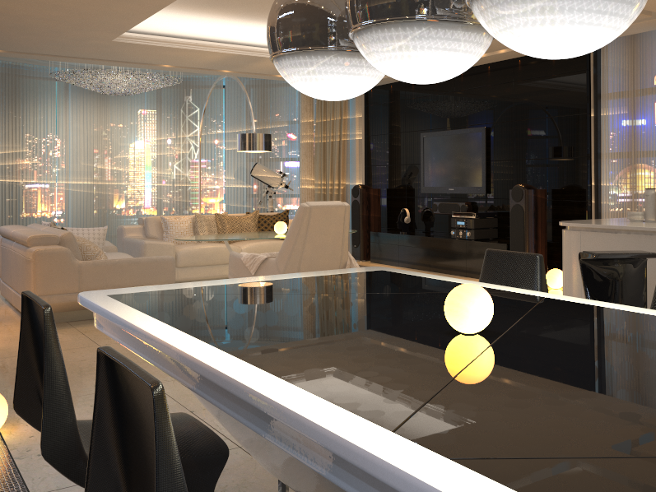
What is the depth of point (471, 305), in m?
1.78
